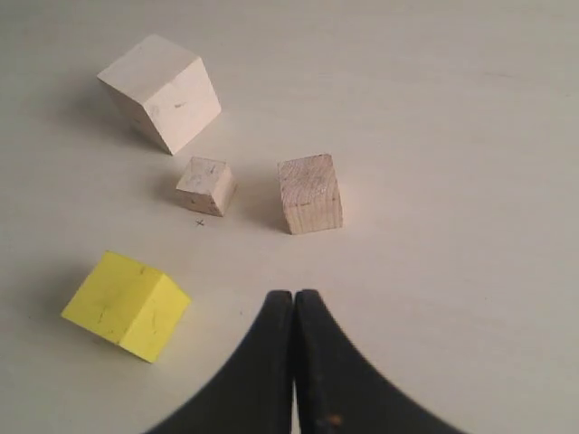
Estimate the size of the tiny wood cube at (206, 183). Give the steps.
True size ≈ 5.5 cm
Edge pixels: (195, 210), (217, 161)
Size in pixels = √((217 − 195)² + (210 − 161)²) = 54 px
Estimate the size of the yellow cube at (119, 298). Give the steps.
True size ≈ 8.1 cm
Edge pixels: (85, 280), (174, 327)
Size in pixels = √((174 − 85)² + (327 − 280)²) = 101 px
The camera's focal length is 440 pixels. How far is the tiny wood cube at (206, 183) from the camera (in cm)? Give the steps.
Distance from the camera = focal length × true size / size in pixels = 440 × 5.5 / 54 = 44.8 cm
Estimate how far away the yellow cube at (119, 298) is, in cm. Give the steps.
Distance from the camera = focal length × true size / size in pixels = 440 × 8.1 / 101 = 35.3 cm
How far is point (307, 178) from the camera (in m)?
0.386
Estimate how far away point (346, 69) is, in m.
0.525
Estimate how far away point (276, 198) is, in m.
0.442
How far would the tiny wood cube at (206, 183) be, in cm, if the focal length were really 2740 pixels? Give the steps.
Distance from the camera = focal length × true size / size in pixels = 2740 × 5.5 / 54 = 279.1 cm
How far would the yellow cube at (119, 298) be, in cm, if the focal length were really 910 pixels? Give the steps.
Distance from the camera = focal length × true size / size in pixels = 910 × 8.1 / 101 = 73.0 cm
